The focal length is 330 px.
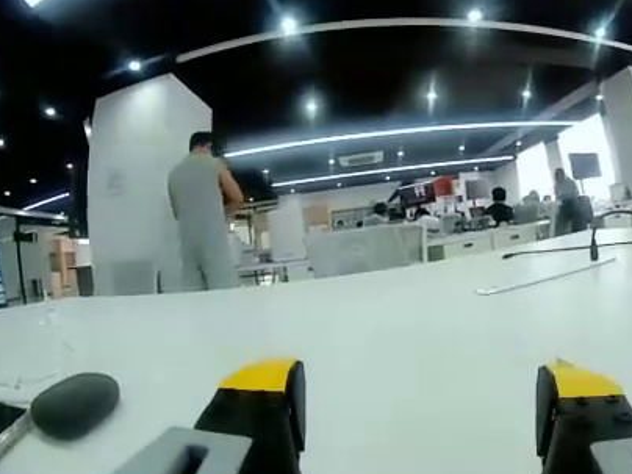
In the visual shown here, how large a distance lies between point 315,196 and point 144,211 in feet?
13.04

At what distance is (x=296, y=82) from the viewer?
12.537 ft

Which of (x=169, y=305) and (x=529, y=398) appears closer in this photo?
(x=529, y=398)

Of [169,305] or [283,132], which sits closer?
[169,305]

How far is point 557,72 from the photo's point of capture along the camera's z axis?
3256mm

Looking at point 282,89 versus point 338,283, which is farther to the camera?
point 282,89

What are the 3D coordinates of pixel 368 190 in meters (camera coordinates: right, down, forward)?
(0.962, -0.864, 6.010)

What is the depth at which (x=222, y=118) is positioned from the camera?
4521 mm

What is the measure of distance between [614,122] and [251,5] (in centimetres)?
467.2

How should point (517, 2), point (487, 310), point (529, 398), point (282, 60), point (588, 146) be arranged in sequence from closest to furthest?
point (529, 398) → point (487, 310) → point (517, 2) → point (282, 60) → point (588, 146)

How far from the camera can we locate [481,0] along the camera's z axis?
7.052ft

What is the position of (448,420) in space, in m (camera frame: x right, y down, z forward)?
(0.077, 0.123, 0.181)

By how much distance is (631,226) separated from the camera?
82.16 inches

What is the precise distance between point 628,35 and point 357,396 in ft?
14.78

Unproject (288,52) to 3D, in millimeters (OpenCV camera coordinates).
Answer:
(-408, -1944, 3188)

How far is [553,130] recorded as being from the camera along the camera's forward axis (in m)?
4.83

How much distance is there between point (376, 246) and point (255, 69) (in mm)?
3045

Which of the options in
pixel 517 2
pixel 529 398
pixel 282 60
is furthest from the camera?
pixel 282 60

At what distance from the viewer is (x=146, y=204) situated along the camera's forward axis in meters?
2.54

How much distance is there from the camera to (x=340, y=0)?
234.0cm

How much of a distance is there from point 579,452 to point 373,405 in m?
0.18

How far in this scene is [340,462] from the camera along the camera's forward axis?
0.539 feet

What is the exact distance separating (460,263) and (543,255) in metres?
0.27
